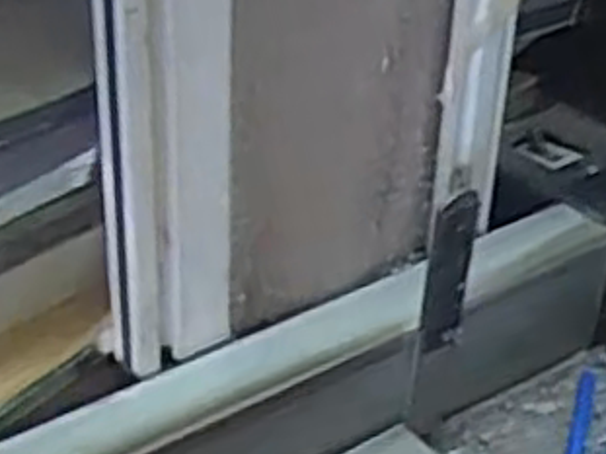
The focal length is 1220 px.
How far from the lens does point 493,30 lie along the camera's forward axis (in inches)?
22.07

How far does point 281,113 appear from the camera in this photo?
1.616ft

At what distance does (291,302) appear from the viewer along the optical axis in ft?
1.816

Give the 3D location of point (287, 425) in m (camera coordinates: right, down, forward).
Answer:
(-0.007, 0.086, 0.524)

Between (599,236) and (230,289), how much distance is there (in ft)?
0.675

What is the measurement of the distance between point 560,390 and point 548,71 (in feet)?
0.637

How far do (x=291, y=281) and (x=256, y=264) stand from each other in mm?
25

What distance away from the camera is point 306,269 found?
0.550 metres

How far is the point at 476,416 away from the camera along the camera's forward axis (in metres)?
0.609

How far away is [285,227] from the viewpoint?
0.527 m

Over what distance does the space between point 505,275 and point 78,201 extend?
0.729ft

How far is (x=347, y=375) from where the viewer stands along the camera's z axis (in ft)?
1.750

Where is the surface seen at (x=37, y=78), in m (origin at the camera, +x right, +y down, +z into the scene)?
(-0.110, -0.061, 0.507)

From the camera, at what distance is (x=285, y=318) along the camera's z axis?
0.553 metres

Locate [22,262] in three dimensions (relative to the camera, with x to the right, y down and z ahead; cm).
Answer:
(-10.9, 1.4, 47.1)

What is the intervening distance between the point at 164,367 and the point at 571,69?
329mm

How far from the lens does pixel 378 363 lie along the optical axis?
0.543 m

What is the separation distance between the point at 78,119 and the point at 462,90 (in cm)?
19.5
